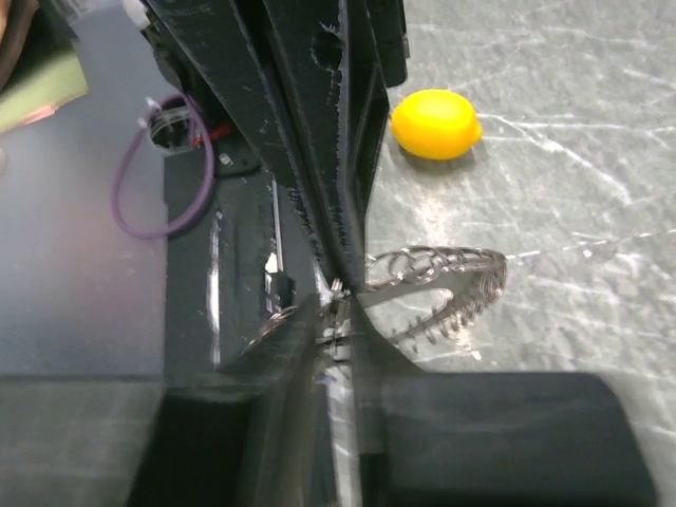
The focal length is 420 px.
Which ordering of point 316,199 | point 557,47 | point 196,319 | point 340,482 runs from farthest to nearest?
point 557,47
point 196,319
point 340,482
point 316,199

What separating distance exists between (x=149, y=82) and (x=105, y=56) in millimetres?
100

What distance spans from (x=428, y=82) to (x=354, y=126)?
1.283ft

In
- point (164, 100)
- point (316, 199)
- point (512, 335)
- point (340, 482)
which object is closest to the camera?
point (316, 199)

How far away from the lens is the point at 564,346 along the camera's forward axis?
1.159 feet

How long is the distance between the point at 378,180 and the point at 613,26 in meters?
0.34

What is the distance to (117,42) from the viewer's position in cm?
58.7

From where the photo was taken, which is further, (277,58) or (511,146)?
(511,146)

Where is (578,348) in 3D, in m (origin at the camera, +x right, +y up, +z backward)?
(0.199, -0.082, -0.352)

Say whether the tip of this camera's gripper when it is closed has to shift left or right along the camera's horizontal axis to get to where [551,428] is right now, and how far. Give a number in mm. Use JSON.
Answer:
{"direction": "right", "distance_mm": 21}

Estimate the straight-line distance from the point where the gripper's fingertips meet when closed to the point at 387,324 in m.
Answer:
0.24

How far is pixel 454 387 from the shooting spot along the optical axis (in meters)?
0.03

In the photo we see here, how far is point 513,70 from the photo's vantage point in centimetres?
47.5

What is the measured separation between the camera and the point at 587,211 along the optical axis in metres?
0.40

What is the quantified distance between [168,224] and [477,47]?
416mm

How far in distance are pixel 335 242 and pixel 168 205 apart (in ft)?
1.26

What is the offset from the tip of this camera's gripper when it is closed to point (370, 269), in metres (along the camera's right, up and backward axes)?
(0.029, 0.001, -0.258)

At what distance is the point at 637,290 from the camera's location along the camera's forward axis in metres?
0.36

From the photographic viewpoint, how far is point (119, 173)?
0.49m

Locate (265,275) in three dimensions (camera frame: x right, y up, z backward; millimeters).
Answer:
(-80, -24, -417)

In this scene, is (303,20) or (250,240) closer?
(303,20)

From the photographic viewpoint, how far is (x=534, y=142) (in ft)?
1.43

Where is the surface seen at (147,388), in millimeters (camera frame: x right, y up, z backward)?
(-16, -11, -34)

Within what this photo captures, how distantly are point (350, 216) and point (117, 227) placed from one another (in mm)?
418

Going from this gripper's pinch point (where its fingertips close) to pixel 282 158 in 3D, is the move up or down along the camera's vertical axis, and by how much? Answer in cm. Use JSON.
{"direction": "up", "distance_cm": 4.6}

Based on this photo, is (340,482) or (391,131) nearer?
(340,482)

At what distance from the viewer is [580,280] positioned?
373 millimetres
